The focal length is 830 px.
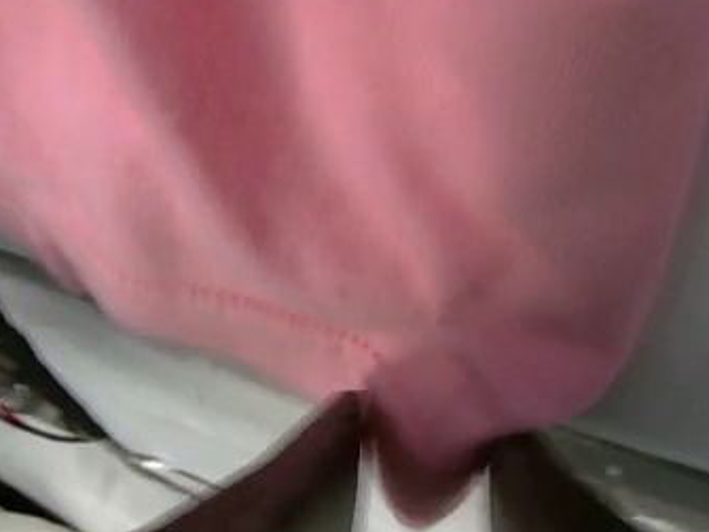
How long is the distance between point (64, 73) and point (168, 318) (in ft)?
0.17

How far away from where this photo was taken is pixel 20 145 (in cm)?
15.5

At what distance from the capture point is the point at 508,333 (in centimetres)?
11.1

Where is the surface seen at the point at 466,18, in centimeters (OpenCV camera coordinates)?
(1.1, -2.5, 8.4)

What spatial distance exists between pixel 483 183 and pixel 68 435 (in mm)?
291

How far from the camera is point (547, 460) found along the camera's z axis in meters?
0.11

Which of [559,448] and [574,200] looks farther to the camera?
[559,448]

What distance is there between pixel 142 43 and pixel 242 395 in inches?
4.33

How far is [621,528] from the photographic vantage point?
83 millimetres

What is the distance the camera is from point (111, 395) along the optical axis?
0.28 meters

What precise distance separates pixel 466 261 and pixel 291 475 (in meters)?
0.04

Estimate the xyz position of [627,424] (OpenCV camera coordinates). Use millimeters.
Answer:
(44, 26, 129)

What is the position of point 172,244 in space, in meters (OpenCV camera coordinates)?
(-0.032, -0.004, 0.152)

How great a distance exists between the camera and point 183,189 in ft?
0.44

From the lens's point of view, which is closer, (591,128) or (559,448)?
(591,128)

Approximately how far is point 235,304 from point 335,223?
0.04 m

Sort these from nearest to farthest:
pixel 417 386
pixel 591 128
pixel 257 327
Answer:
pixel 591 128, pixel 417 386, pixel 257 327

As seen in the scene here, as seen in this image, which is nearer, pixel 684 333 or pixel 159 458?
pixel 684 333

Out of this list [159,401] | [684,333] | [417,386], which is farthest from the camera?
[159,401]

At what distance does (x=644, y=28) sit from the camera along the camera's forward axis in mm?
73

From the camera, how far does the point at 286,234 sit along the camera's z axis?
5.05 inches

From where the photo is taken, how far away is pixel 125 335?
0.746 ft
